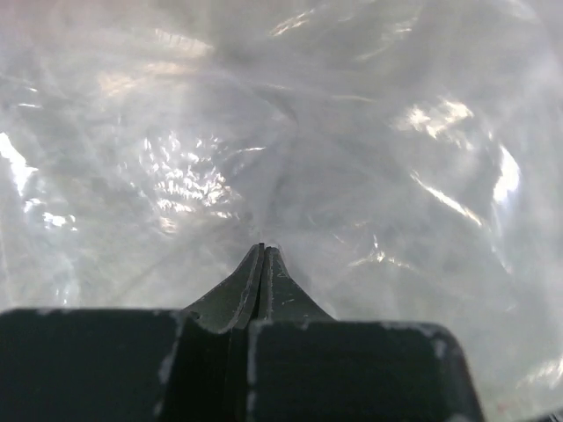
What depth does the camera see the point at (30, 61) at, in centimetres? Approx. 15.6 cm
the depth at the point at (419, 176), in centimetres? Approx. 20.4 cm
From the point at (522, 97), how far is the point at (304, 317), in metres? Approx. 0.199 m
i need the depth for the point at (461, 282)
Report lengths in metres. Approx. 0.237 m
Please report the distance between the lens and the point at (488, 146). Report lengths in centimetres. Approx. 20.3 cm
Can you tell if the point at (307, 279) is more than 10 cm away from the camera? Yes
